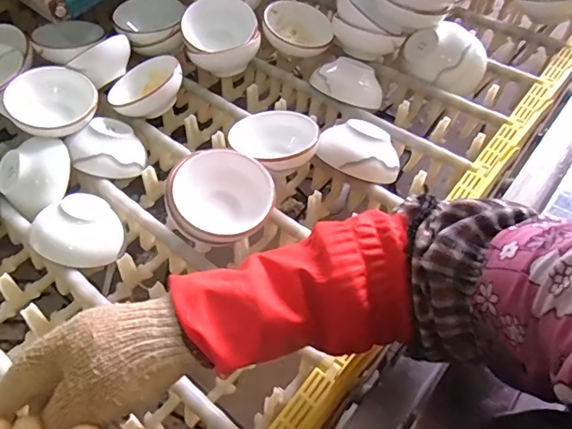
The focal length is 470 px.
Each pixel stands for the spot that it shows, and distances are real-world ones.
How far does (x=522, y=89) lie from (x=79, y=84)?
618mm

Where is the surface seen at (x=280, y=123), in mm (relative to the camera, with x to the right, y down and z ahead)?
(-8, -118, 606)

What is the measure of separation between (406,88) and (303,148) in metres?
0.20

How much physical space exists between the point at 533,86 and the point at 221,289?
551mm

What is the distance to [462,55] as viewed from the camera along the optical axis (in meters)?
0.66

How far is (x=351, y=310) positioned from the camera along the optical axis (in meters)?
0.35

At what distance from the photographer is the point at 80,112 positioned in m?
0.62

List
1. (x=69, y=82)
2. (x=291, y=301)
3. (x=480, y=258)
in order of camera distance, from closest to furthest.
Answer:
1. (x=480, y=258)
2. (x=291, y=301)
3. (x=69, y=82)

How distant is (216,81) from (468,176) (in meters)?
0.40

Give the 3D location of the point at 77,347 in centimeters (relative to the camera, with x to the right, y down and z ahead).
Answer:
(-14.3, 9.1, 32.3)

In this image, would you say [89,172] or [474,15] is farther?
[474,15]

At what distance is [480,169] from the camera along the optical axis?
1.918 ft

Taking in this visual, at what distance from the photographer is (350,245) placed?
0.35 meters

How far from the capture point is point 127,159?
0.60 metres

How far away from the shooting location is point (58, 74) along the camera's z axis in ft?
1.99

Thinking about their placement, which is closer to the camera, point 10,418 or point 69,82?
point 10,418

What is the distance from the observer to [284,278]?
0.35 m

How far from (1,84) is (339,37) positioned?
482 mm

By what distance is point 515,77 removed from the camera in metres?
0.69

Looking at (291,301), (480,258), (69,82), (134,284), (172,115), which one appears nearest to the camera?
(480,258)

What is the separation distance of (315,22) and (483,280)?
1.802 ft

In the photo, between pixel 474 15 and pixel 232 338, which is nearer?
pixel 232 338

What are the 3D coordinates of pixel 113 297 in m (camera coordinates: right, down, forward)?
(-0.199, 0.096, 0.542)
